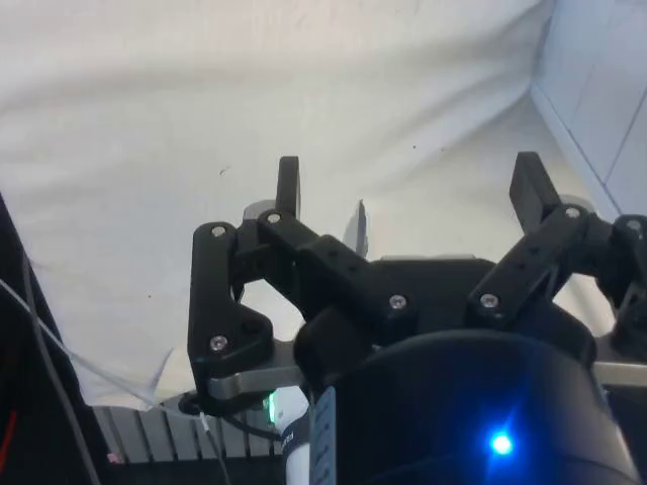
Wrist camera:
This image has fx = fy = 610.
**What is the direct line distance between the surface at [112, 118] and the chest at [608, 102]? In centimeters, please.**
42.8 cm

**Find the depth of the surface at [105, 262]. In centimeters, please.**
71.2 cm

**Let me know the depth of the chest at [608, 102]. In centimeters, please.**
45.0 cm

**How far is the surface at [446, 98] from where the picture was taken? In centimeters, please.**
59.1 cm

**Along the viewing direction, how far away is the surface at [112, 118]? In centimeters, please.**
58.5 cm

